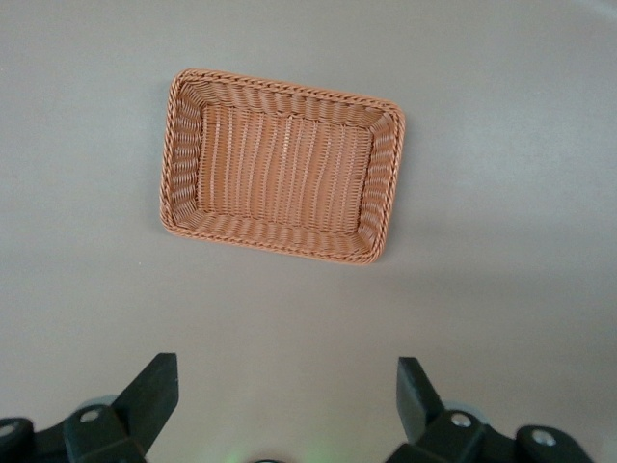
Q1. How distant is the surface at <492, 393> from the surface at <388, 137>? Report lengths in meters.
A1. About 0.497 meters.

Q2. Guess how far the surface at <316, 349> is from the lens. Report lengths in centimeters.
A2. About 66.2 centimeters.

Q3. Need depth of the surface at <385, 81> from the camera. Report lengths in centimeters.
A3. About 58.6 centimeters.

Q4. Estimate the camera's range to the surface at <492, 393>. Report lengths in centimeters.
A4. About 67.4 centimeters.

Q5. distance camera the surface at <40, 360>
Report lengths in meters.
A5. About 0.668 meters.

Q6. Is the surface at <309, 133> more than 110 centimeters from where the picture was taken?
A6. No.

